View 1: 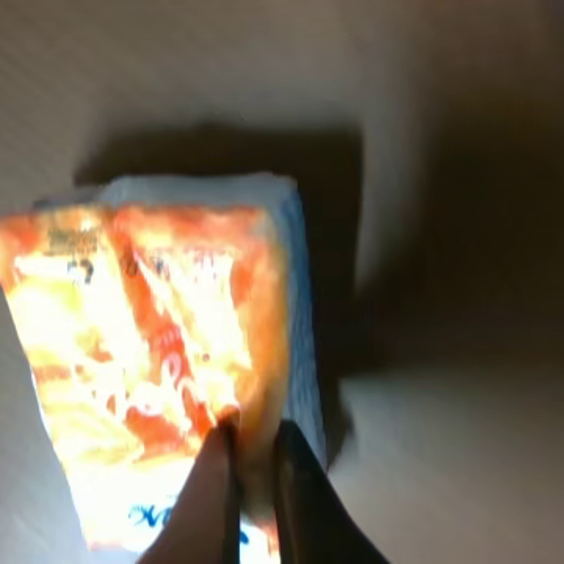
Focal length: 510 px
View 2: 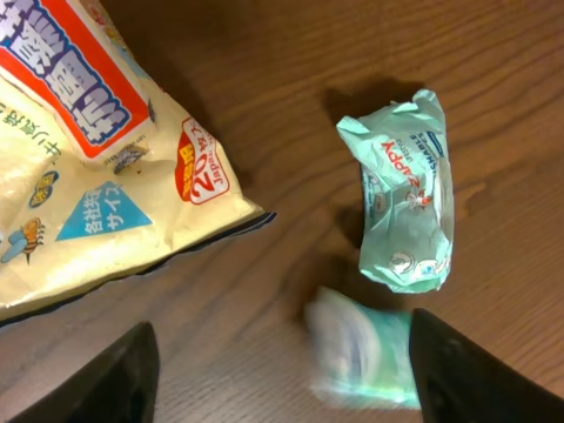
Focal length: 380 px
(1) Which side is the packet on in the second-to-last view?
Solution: left
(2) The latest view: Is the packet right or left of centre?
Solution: right
